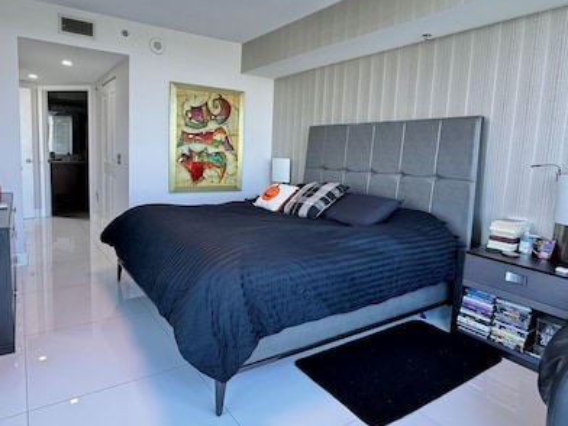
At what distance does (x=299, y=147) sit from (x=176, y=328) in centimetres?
321

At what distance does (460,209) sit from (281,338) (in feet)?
5.69

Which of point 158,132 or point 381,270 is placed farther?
point 158,132

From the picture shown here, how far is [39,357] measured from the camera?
80.8 inches

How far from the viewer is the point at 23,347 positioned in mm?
2145

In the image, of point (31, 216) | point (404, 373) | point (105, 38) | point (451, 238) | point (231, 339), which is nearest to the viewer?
point (231, 339)

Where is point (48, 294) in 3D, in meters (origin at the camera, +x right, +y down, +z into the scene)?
(-1.88, 0.65, 2.88)

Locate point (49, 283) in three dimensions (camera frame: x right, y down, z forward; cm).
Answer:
(-203, 60, 312)

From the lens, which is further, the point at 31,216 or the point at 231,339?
the point at 31,216

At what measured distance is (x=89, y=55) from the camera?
3787 mm

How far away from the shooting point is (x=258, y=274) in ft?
5.72

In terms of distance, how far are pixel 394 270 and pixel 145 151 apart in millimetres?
2946

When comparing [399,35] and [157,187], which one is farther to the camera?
[157,187]

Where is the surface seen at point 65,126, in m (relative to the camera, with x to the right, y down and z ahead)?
(-3.97, -1.57, 6.44)

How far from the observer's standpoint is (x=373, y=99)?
3.60 m

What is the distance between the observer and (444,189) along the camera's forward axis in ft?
9.80

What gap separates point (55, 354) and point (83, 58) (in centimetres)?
324

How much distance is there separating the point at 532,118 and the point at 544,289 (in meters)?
1.15

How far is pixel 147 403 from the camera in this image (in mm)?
1764

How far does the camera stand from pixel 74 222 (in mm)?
5650

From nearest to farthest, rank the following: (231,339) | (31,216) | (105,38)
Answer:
(231,339)
(105,38)
(31,216)

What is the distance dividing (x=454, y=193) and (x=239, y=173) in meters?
2.59

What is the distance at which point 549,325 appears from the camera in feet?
7.64
